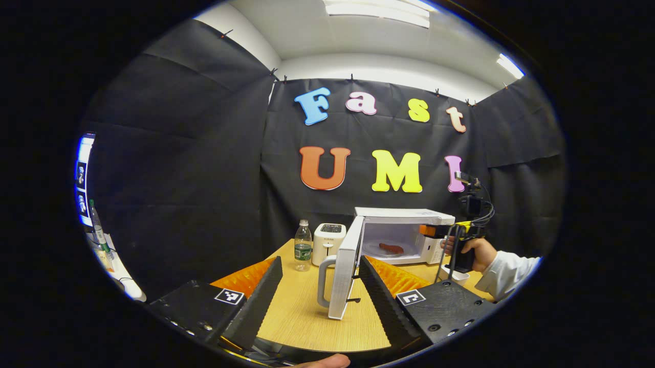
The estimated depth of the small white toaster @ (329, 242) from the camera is 21.1 in.
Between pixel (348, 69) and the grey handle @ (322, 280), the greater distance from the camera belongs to pixel (348, 69).
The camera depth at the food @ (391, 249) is 23.3 in.
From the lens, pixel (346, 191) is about 37.5 in away.
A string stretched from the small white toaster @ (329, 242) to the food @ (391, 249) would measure 10.8 in.
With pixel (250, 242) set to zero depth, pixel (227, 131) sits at -4.7 in.
